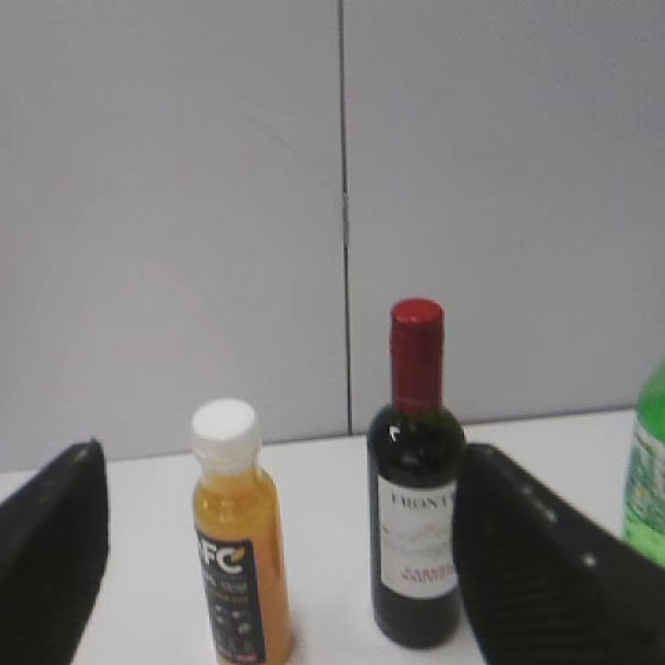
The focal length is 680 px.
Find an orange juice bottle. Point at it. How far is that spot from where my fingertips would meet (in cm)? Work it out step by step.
Where the fingertips would meet: pixel (278, 497), depth ≈ 12.0 cm
Orange juice bottle: pixel (240, 534), depth ≈ 37.7 cm
Forward = object depth - fingertip depth = 37.7 - 12.0 = 25.7 cm
Right of the fingertips ≈ -1.7 cm
Down from the fingertips ≈ 8.9 cm
Distance = √(forward² + right² + down²) = √(25.7² + (-1.7)² + 8.9²) = 27.3 cm
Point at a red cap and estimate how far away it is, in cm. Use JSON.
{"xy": [417, 355], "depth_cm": 35.6}
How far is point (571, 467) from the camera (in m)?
0.62
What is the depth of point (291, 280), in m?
0.59
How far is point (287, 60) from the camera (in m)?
0.52
